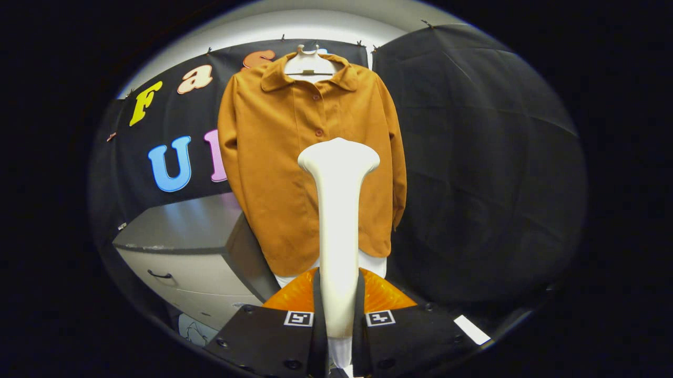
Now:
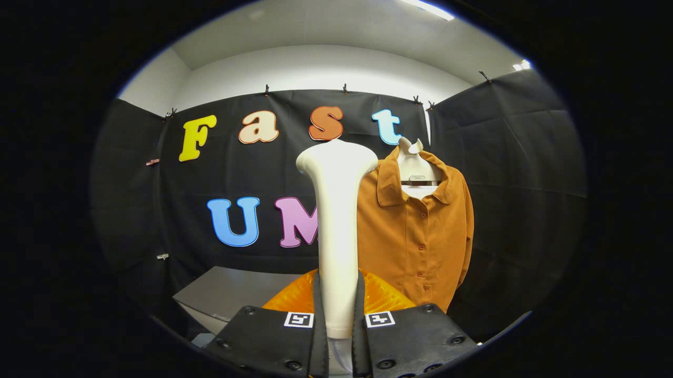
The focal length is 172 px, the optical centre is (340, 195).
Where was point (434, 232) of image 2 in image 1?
[334, 117]
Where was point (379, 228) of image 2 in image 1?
[264, 111]
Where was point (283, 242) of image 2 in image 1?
[213, 177]
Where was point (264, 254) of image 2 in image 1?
[197, 191]
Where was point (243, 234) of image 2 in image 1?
[178, 176]
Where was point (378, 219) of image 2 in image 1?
[262, 104]
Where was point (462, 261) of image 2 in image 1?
[391, 169]
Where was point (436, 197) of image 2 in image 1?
[332, 81]
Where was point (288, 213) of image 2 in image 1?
[216, 145]
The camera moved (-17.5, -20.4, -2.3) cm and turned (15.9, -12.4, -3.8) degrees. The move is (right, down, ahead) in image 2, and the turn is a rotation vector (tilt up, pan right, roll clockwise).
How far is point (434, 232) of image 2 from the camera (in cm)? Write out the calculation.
Match in image 1: (334, 117)
Lens distortion: too large to triangulate
Estimated depth: about 40.6 cm
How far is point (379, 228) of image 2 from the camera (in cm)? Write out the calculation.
Match in image 1: (264, 111)
Lens distortion: too large to triangulate
Estimated depth: about 39.2 cm
